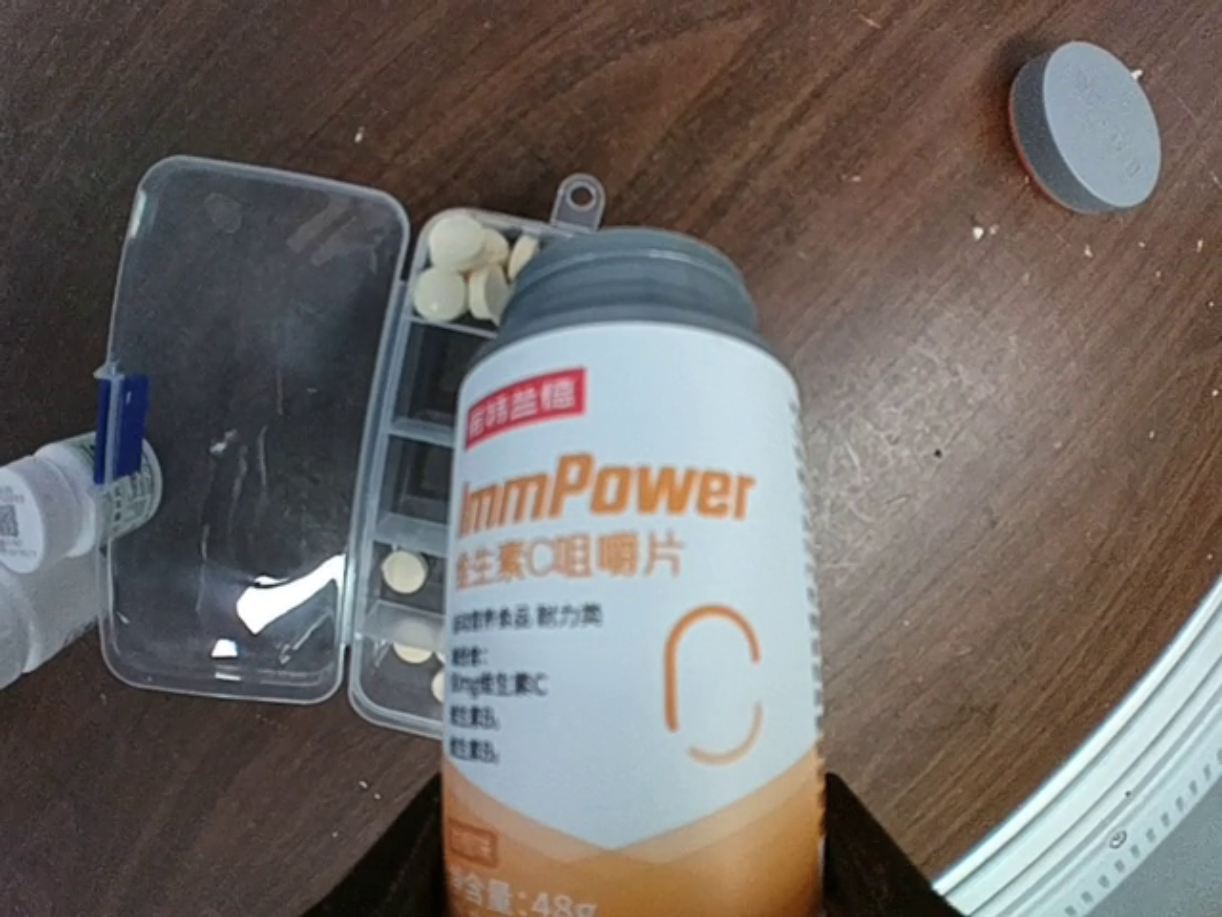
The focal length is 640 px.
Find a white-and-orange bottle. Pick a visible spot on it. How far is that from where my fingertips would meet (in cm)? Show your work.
Where the fingertips would meet: at (634, 811), depth ~ 9.3 cm
White-and-orange bottle: at (634, 772), depth ~ 5.9 cm
Forward = object depth - fingertip depth = 5.9 - 9.3 = -3.4 cm
Right of the fingertips ~ 0.0 cm
Down from the fingertips ~ -2.4 cm
Distance = sqrt(forward**2 + right**2 + down**2) = sqrt((-3.4)**2 + 0.0**2 + (-2.4)**2) = 4.2 cm
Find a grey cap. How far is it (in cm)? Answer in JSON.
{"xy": [1083, 123], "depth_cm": 13.1}
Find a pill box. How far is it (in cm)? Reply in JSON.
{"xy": [291, 377], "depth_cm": 14.8}
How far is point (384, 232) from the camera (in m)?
0.143
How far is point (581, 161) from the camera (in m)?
0.143
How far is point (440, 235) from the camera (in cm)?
12.7
